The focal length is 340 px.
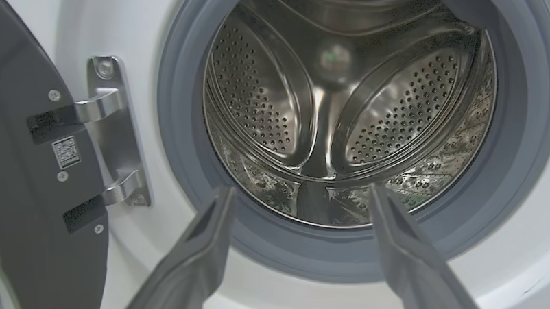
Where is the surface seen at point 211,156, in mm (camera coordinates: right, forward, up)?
(-67, 370, -3)

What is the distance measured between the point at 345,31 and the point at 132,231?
1.555 feet

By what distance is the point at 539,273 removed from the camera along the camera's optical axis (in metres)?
0.304

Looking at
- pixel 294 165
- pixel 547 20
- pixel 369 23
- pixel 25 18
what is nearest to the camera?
pixel 547 20

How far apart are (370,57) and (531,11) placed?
0.405 metres

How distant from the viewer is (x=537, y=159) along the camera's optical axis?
0.268 metres

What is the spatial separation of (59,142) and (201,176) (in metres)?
0.115

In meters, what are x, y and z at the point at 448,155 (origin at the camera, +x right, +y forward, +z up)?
(0.322, 0.599, -0.002)

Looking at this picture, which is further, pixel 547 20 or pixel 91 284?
pixel 91 284

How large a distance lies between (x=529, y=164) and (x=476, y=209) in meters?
0.062

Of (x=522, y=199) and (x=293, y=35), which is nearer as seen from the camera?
(x=522, y=199)

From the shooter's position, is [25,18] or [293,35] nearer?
[25,18]

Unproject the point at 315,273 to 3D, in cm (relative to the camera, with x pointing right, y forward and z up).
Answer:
(4.4, 35.8, -13.0)

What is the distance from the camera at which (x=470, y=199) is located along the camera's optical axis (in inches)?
12.65

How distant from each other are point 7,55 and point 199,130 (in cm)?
15.1

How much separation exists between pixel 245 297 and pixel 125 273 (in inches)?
5.13

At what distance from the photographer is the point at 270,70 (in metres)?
0.656

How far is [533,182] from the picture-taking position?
0.918ft

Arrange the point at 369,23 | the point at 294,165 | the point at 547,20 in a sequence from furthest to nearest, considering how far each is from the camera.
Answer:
the point at 294,165 → the point at 369,23 → the point at 547,20

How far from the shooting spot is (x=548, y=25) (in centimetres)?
22.5

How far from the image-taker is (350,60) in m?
0.627

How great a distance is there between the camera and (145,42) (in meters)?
0.279

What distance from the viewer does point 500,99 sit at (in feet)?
0.995
